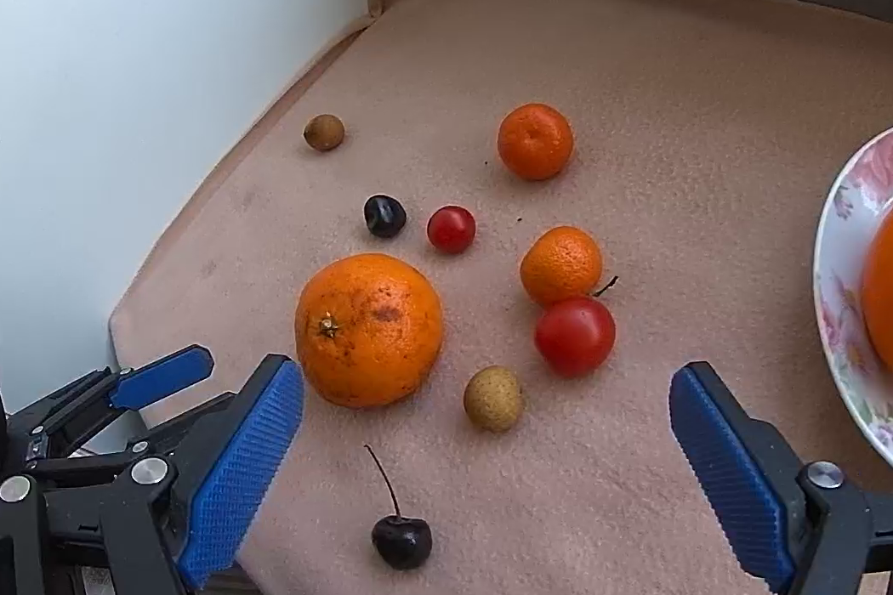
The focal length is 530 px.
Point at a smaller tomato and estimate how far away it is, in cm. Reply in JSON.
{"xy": [452, 229], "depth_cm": 27.3}
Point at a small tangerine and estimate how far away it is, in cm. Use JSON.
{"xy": [560, 263], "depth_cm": 21.9}
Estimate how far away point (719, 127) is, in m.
0.263
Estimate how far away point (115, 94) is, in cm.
32.5
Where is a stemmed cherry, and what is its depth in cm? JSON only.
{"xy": [400, 540], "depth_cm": 18.1}
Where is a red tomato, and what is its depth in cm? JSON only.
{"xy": [575, 336], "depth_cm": 20.3}
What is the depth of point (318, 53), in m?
0.452
